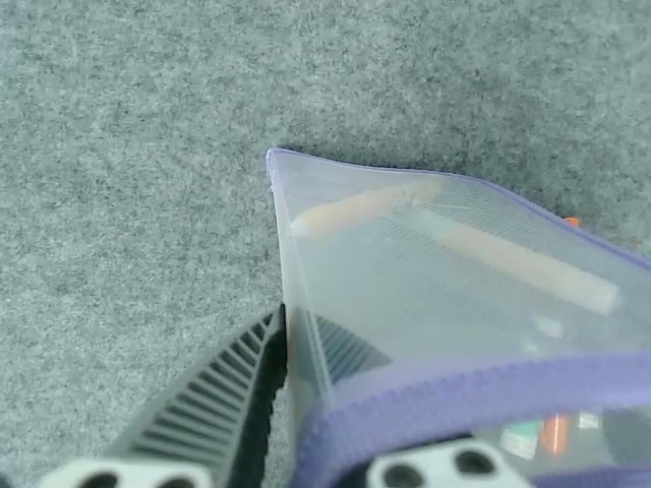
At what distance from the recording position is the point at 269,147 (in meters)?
0.268

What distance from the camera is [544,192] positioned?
282mm

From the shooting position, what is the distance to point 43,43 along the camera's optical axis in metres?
0.260

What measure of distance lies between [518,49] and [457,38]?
0.039 metres

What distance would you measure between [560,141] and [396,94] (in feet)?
0.348

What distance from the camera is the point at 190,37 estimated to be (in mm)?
265

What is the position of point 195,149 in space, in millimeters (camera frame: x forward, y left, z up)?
(265, 74, 55)

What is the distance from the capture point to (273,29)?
269 millimetres

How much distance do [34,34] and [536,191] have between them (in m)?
0.308

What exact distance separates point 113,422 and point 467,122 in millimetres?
271

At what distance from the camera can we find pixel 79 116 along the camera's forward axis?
0.856ft

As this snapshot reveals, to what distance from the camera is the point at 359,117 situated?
0.895 feet

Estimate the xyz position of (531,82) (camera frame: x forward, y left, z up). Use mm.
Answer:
(282, -127, 99)

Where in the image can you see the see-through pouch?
(437, 275)

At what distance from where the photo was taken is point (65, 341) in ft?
0.853

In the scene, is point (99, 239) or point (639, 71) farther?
point (639, 71)

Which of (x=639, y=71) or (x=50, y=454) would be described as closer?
(x=50, y=454)
